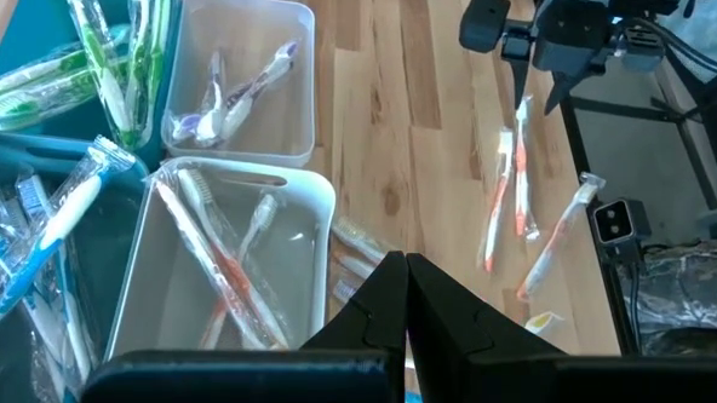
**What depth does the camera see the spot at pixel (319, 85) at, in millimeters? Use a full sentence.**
From the lens, the spot at pixel (319, 85) is about 459 mm away.

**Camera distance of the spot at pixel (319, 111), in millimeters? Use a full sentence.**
From the viewpoint of this photo, the spot at pixel (319, 111) is 445 mm away.

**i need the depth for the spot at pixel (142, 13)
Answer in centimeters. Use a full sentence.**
The spot at pixel (142, 13) is at a depth of 36.8 cm.

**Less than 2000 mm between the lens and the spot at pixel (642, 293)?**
yes

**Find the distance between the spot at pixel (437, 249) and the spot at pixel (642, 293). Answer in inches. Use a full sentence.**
The direct distance between the spot at pixel (437, 249) and the spot at pixel (642, 293) works out to 30.4 in.

